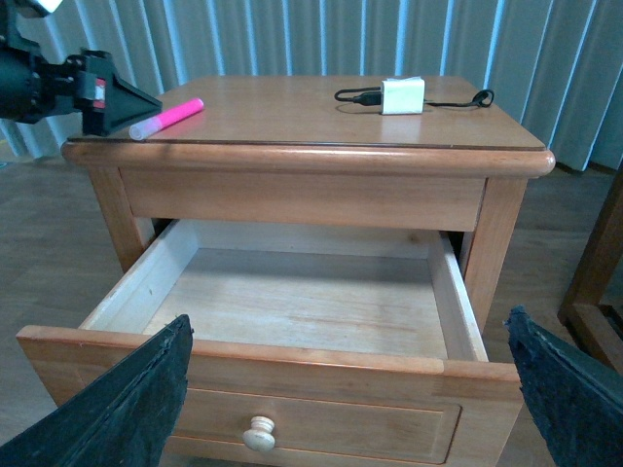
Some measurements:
<question>How far is the white charger block from my fingertips (inches)?</question>
<answer>I'd put it at 16.2 in.</answer>
<question>How far left/right must the TCP travel to sit in line with the round knob (inches)?</question>
<answer>1.9 in left, roughly.</answer>
<question>Using the camera on my hand, how far up or down is the round knob from where I point (inches)?</question>
<answer>A correction of 8.1 in down.</answer>
<question>What's the remaining forward stroke to the round knob (inches)?</question>
<answer>4.1 in from the fingertips.</answer>
